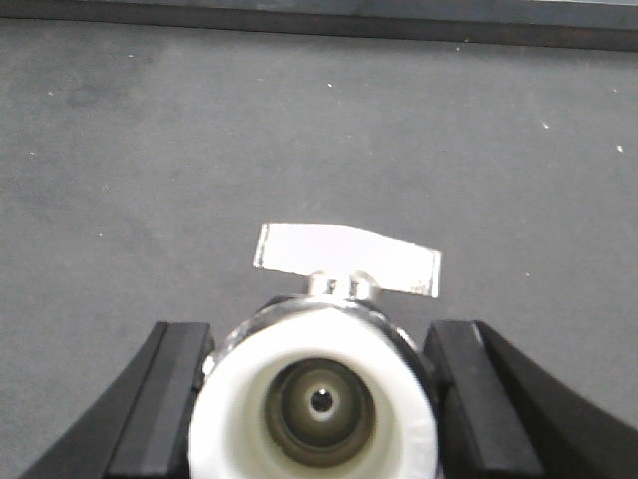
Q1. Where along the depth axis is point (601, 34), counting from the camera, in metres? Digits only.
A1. 0.763

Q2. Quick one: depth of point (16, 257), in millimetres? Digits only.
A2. 559

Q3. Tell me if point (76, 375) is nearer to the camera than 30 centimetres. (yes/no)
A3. no

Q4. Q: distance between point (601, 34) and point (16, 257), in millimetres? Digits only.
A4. 864

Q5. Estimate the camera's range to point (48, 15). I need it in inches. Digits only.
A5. 32.7

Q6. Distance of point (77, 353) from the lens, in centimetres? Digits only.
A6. 49.6

